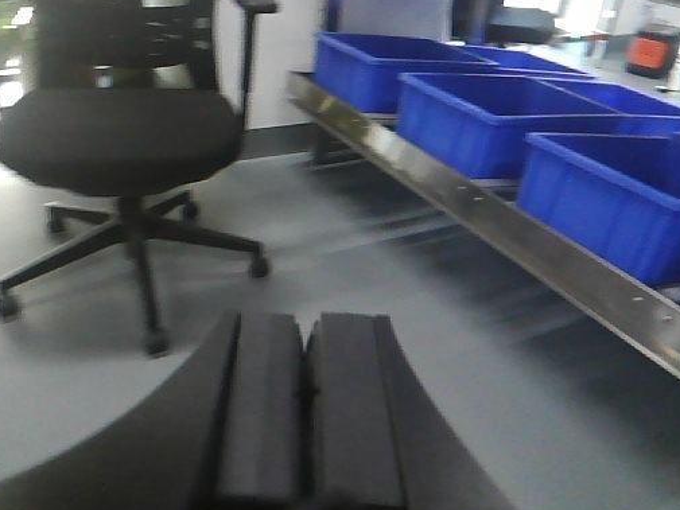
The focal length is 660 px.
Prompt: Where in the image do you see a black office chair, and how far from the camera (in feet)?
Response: 119,139, 4.3 ft

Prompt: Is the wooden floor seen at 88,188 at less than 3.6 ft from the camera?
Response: no wooden floor in view

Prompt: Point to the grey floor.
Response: 469,361

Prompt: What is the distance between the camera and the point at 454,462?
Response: about 0.3 ft

